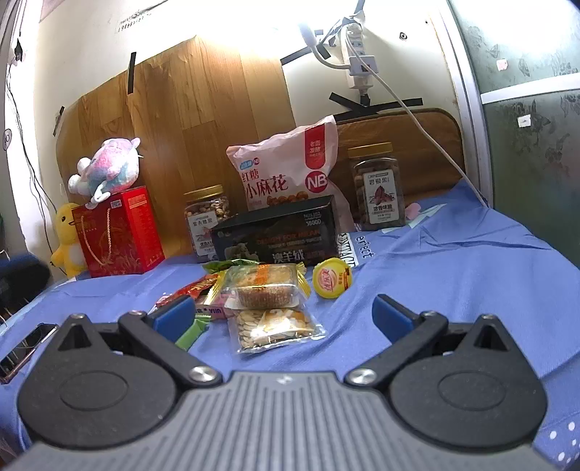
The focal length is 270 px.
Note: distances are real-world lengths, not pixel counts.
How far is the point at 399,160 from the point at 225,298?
47.8 centimetres

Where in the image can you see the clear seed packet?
(277, 328)

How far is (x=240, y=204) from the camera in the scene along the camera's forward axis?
0.63 m

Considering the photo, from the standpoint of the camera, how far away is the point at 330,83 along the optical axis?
0.54m

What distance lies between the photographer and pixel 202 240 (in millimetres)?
559

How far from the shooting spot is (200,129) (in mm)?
586

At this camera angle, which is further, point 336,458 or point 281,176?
point 281,176

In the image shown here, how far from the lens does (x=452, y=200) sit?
484mm

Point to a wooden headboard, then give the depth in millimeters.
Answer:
(399, 145), 538 millimeters

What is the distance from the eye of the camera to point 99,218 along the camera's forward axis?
53.8 cm

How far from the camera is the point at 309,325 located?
0.26 metres

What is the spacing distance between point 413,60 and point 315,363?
0.66 meters

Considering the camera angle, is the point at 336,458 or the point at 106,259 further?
the point at 106,259

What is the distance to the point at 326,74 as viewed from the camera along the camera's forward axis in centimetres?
53.2

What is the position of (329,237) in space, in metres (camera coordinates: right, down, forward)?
(0.067, 0.006, 0.399)

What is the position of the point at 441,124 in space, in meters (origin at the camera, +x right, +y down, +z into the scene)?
(0.368, -0.255, 0.516)

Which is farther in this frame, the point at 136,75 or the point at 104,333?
the point at 136,75

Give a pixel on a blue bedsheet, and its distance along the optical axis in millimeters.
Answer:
(453, 268), 283 millimeters

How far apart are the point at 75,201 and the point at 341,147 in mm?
760

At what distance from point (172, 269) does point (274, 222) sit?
0.928 feet
